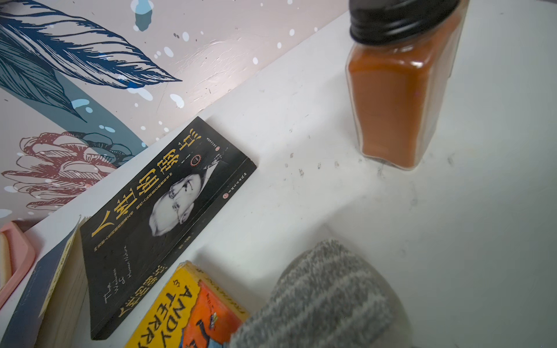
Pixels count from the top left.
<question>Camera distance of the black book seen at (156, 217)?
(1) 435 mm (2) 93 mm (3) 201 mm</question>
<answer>3</answer>
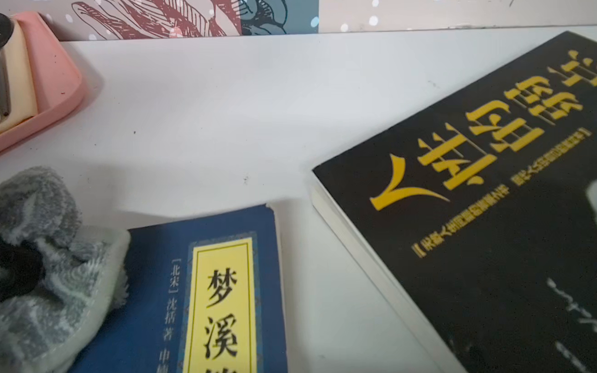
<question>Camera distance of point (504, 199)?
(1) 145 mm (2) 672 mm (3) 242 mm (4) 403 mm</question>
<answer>1</answer>
